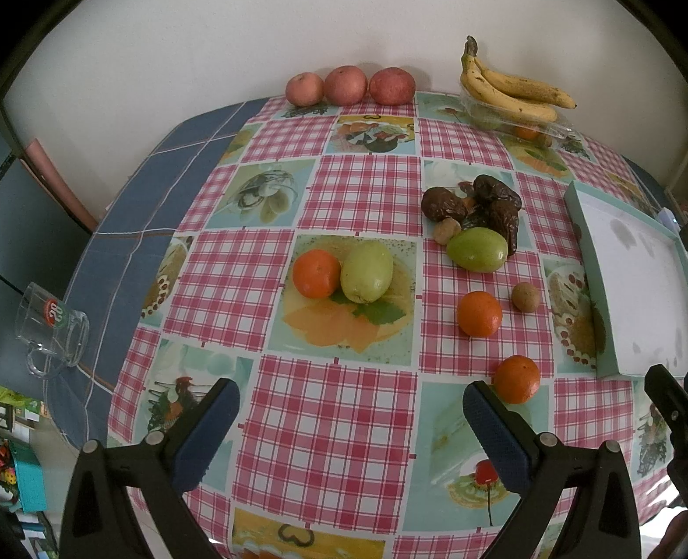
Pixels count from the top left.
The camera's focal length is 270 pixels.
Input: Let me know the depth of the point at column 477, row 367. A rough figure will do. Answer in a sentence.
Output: The scene depth at the point at column 477, row 367 is 18cm.
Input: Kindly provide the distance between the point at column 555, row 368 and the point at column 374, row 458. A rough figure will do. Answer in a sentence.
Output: The direct distance between the point at column 555, row 368 and the point at column 374, row 458 works out to 17cm.
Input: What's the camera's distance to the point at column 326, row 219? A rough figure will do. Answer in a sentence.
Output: The z-distance from the camera to the point at column 326, row 219 is 26cm.
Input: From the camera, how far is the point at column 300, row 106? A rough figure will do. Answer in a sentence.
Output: The point at column 300, row 106 lies at roughly 41cm from the camera.
